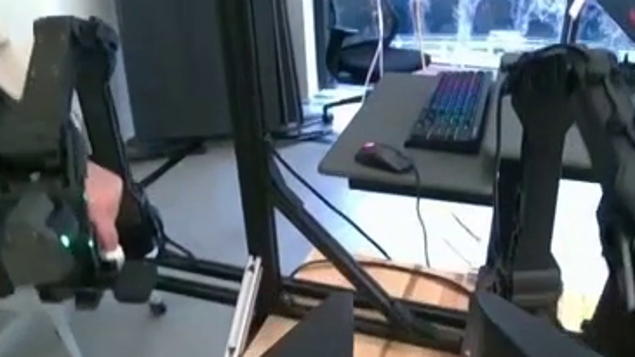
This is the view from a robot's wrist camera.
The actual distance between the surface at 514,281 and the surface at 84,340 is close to 187.7 centimeters.
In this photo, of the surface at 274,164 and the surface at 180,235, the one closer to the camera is the surface at 274,164.
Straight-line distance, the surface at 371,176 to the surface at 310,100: 280.9 centimeters.
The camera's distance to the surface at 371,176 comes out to 116.3 centimeters.
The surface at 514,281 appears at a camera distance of 67.8 centimeters.
